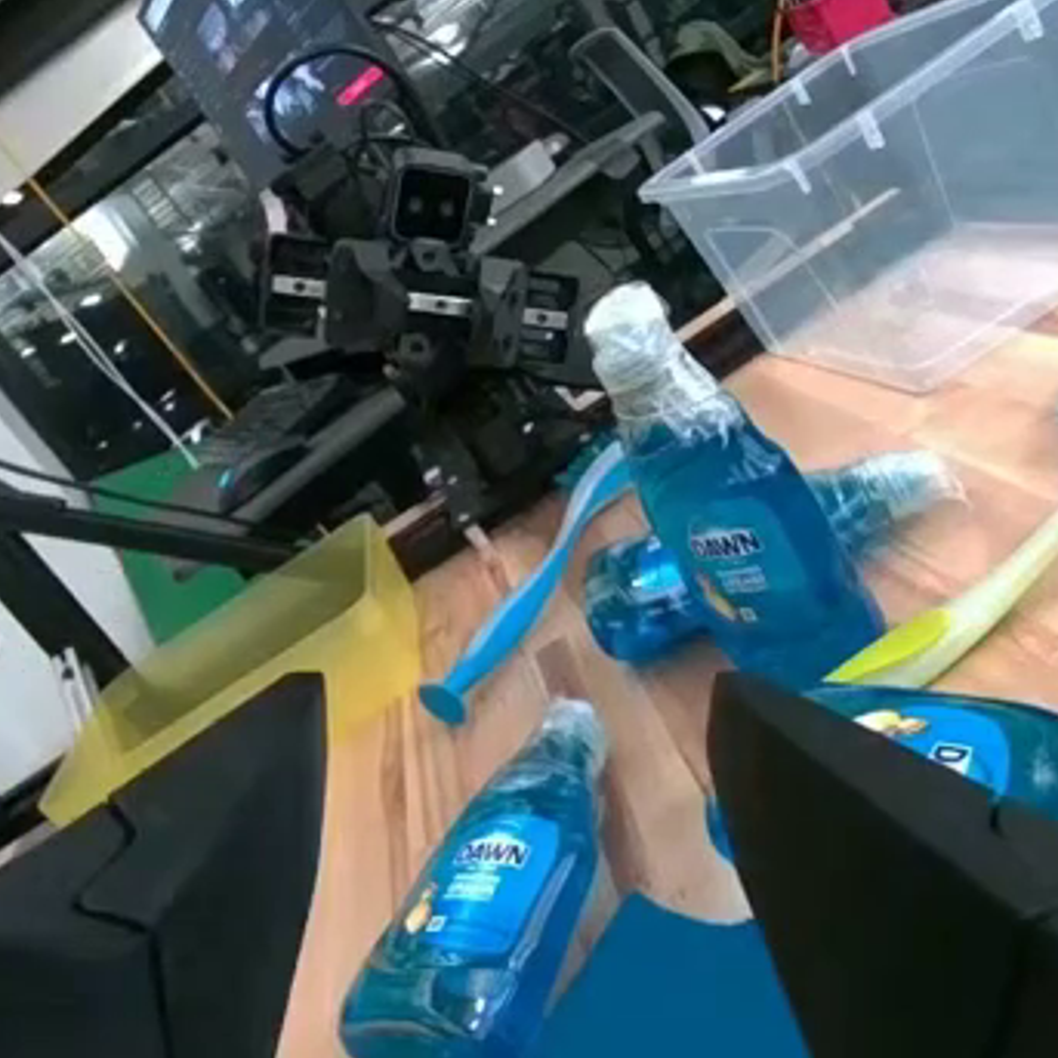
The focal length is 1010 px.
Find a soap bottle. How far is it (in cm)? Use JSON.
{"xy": [458, 979], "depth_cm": 30.9}
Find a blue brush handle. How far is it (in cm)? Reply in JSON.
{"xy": [504, 640], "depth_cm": 56.2}
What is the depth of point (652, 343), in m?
0.349
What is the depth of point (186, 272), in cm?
331.3
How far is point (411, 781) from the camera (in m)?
0.509
